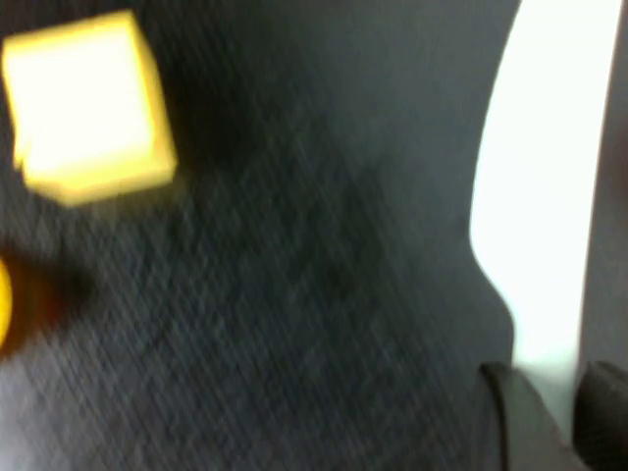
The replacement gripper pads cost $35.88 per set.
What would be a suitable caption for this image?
Robot gripper above a dark surface
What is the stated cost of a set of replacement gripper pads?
A set of replacement gripper pads costs $35.88.
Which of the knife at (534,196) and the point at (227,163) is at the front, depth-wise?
The knife at (534,196)
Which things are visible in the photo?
Pale yellow block, white blade-shaped object, partly visible orange object, dark gripper fingers
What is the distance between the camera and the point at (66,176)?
169 millimeters
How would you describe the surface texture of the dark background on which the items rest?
Finely textured and slightly mottled
